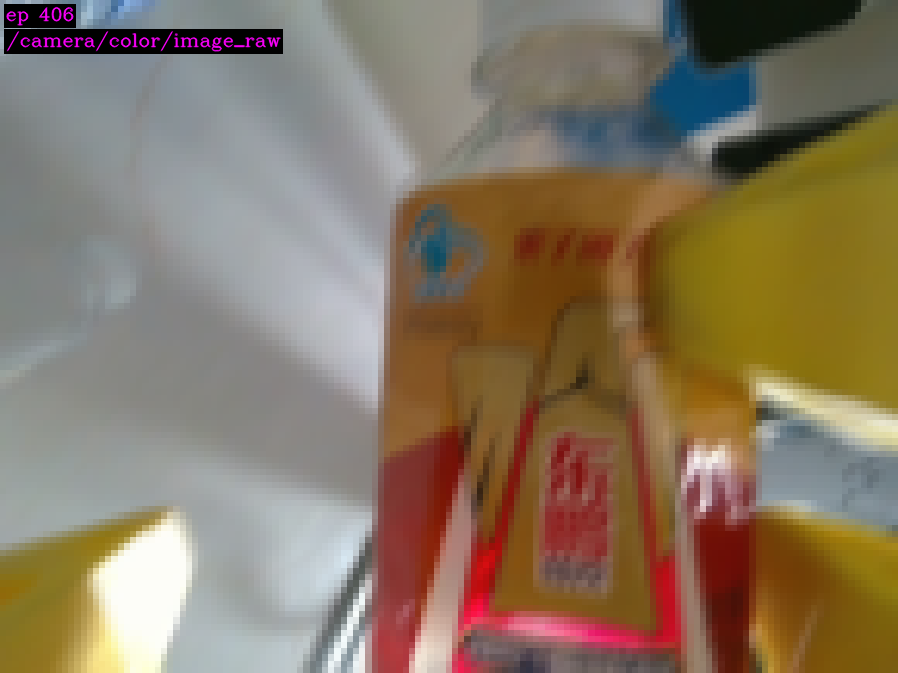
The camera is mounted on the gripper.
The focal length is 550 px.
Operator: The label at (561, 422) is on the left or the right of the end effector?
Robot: right
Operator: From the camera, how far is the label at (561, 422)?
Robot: ~6.9 cm
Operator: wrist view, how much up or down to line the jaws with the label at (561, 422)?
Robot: up 3.2 cm
